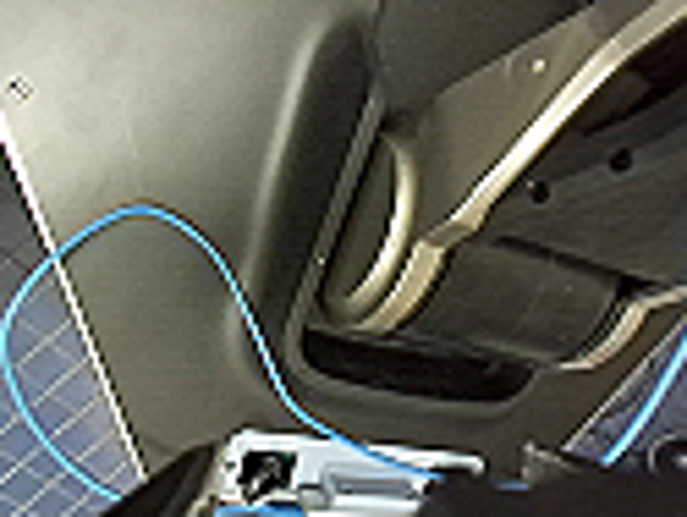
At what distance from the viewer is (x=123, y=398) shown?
289 mm

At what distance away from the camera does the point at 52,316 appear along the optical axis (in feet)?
1.855

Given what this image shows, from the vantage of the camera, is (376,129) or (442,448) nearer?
(376,129)

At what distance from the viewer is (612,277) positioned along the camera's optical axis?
297 millimetres

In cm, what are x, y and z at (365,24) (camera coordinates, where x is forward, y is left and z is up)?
(30.3, -1.2, 14.1)

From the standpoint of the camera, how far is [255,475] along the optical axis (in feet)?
1.082

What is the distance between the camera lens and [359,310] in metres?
0.269

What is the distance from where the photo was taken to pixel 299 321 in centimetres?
29.7

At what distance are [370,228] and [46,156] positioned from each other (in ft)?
0.585

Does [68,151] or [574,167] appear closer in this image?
[574,167]

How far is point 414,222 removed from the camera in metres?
0.250

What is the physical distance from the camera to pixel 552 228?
0.751ft

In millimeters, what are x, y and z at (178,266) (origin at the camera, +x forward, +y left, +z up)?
(287, 99, -5)

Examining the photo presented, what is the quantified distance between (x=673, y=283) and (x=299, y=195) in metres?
0.208

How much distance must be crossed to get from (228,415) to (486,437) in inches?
8.73

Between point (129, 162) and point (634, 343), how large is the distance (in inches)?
17.56

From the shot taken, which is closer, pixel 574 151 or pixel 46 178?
pixel 574 151

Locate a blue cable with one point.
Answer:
[134, 211]
